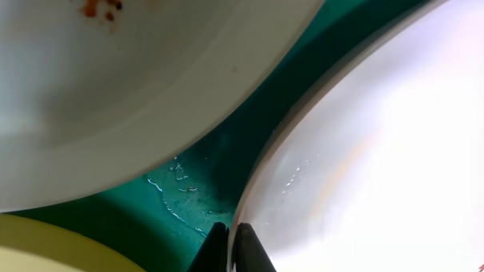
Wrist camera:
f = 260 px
(1) how far up or down should you move the gripper, in its own frame, to line up on the white plate @ (104, 91)?
Solution: up 5.5cm
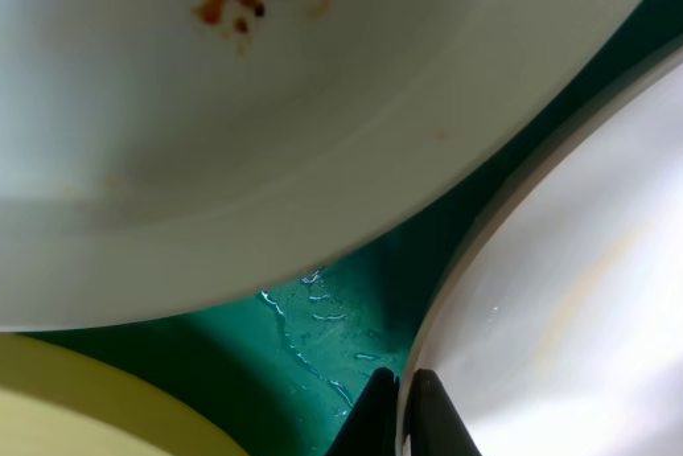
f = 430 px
(2) how far up or down should you move the gripper, in its own frame, to line up on the white plate @ (620, 339)?
Solution: up 0.5cm
